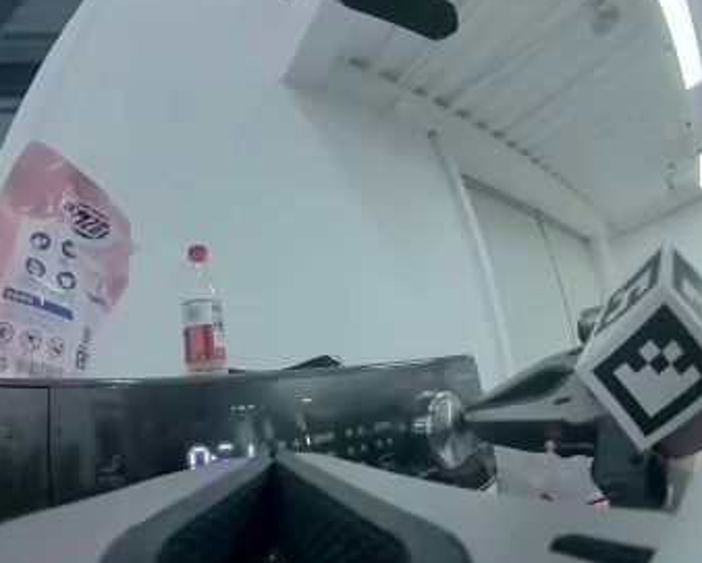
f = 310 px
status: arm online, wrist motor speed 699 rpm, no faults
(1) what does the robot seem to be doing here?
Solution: operating an appliance's control knob
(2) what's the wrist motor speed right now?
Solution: 699 rpm
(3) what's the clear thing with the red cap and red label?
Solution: It's a plastic bottle.
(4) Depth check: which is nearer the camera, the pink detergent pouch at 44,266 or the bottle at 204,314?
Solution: the pink detergent pouch
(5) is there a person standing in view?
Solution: no, nobody visible
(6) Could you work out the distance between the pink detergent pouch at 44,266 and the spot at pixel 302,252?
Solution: 101.5 centimetres
